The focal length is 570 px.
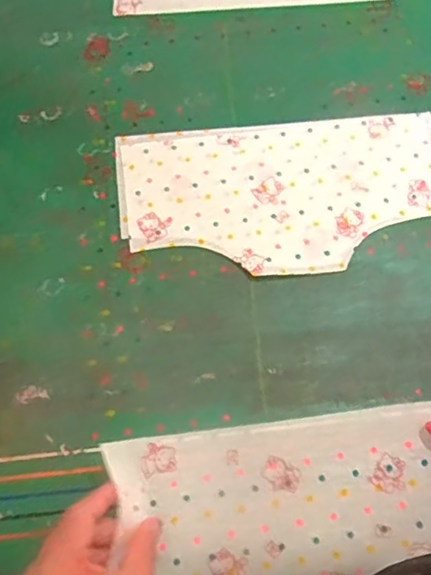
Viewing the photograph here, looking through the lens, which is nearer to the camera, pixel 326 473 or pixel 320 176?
pixel 326 473

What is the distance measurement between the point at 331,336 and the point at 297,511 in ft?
0.521

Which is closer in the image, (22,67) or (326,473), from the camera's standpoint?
(326,473)

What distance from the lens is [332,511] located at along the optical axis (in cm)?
47.1

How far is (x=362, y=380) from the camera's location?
0.511 m

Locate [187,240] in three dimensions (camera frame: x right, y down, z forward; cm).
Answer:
(-2.7, -4.6, 57.3)

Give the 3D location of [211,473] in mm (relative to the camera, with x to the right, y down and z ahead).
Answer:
(-3, 161, 490)

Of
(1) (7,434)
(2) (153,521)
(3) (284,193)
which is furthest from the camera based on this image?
(3) (284,193)

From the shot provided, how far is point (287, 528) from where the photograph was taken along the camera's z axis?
470 millimetres

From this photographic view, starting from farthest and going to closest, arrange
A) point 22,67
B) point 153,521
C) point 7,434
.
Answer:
point 22,67, point 7,434, point 153,521

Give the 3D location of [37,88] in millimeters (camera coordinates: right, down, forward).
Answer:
(-195, -218, 653)

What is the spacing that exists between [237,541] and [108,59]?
0.526 meters

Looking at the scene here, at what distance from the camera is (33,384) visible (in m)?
0.524

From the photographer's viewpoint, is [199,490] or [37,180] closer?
[199,490]

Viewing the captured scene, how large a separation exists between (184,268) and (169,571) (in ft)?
0.890

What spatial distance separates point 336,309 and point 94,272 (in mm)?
235

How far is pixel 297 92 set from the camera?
64.1cm

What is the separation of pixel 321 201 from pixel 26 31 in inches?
15.58

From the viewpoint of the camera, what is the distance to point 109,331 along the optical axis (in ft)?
1.772

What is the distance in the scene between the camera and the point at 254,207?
58.4 centimetres

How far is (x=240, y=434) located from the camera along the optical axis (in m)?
0.499

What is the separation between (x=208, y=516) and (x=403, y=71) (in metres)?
0.512

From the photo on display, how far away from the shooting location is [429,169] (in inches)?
23.45
